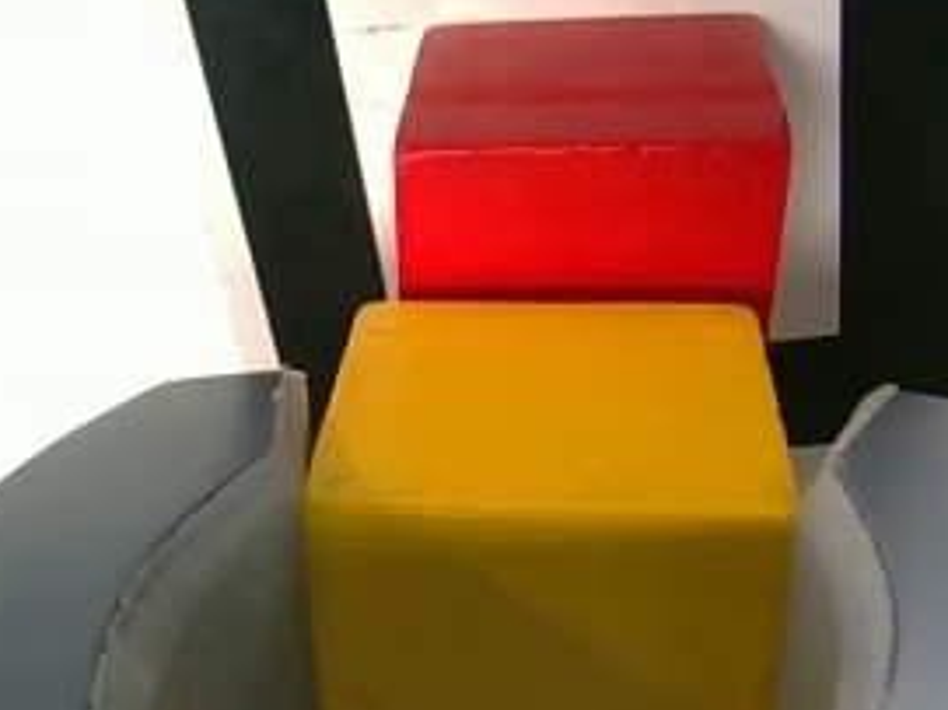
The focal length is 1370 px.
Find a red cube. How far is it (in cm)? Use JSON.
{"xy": [596, 162], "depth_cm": 13.9}
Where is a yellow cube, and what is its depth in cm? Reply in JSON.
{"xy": [554, 568], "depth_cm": 11.0}
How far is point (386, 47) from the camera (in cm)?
17.4
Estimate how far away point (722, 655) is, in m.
0.112
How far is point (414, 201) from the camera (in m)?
0.144
